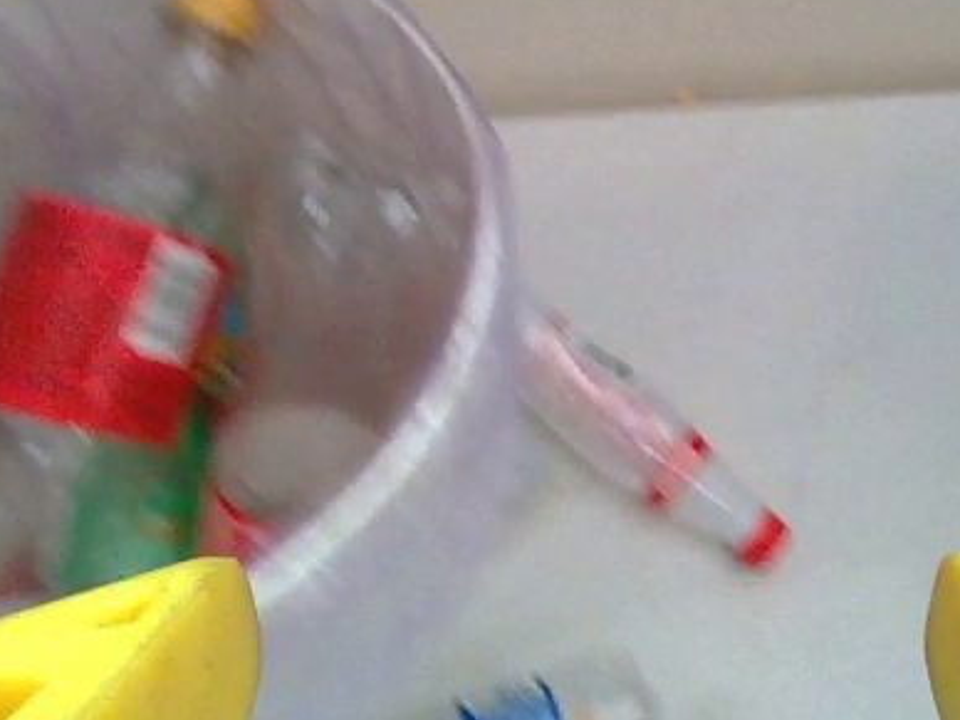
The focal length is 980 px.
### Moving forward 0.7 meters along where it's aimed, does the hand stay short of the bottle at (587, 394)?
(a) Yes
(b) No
(b)

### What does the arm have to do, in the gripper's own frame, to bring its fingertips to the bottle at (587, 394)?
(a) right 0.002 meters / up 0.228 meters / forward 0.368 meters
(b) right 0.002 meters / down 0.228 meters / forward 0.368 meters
(b)

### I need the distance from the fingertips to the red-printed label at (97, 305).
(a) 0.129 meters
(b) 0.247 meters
(b)

